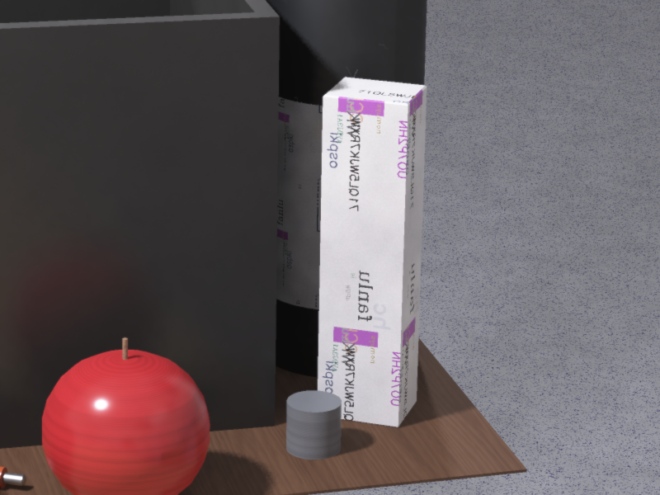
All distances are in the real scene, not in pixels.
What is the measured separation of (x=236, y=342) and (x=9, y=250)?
0.129 m

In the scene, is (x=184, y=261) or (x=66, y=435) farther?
(x=184, y=261)

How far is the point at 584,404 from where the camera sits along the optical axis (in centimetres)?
344.3

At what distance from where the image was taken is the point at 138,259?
1235 millimetres

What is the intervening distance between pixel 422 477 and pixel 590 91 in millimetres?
3741

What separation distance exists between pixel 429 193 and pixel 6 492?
10.243 ft

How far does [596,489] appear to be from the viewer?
10.449 ft

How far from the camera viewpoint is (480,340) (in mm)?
3662

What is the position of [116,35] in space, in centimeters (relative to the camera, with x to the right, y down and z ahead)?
(-10.3, -10.3, 119.4)

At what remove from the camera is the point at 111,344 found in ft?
4.093

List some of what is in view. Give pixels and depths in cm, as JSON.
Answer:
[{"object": "cylinder", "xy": [313, 425], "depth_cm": 124.0}]

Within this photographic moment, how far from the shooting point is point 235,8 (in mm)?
1264

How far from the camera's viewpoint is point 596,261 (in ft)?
13.089

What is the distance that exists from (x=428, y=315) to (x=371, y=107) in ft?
8.303

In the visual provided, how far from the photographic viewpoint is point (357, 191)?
49.15 inches

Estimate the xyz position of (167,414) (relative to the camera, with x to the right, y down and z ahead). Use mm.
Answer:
(-76, 78, 1154)

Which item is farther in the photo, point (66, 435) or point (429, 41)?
point (429, 41)

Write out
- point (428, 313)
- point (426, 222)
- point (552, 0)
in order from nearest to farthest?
point (428, 313) → point (426, 222) → point (552, 0)
